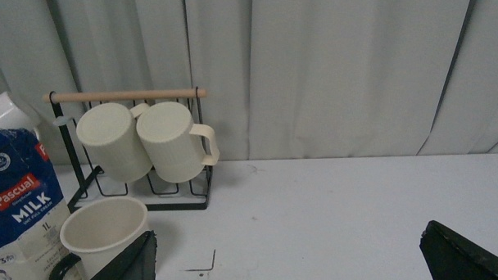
**Question:** Is the cup near (102, 233) positioned less than 30 inches from the arm's fingertips? (Y/N)
**Answer:** Y

**Question:** I need to center on the milk near (20, 222). Shift left or right?
**Answer:** Left for the milk near (20, 222).

**Question:** Would a 3 inches advance of the TCP along its approach vector fall short of the milk near (20, 222)? (Y/N)
**Answer:** Y

